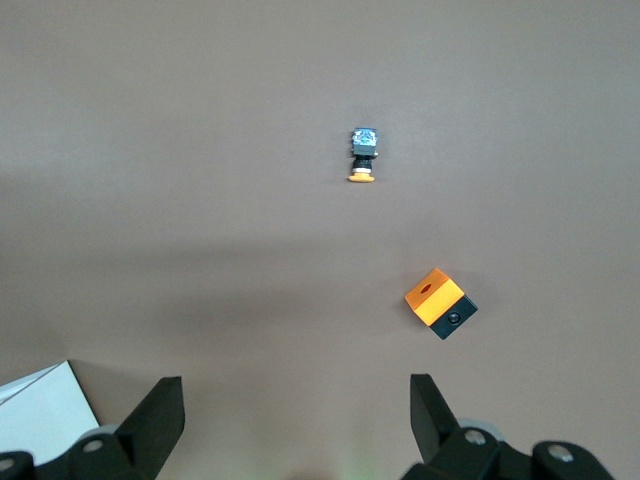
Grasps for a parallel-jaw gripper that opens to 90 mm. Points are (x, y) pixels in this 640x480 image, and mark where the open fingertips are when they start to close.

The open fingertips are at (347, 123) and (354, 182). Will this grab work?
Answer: No

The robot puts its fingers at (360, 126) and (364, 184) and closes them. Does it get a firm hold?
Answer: Yes

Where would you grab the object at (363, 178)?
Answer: [[345, 154], [381, 157]]

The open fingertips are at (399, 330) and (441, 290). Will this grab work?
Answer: No

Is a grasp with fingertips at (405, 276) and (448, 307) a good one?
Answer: No

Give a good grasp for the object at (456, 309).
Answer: [[419, 323], [462, 284]]

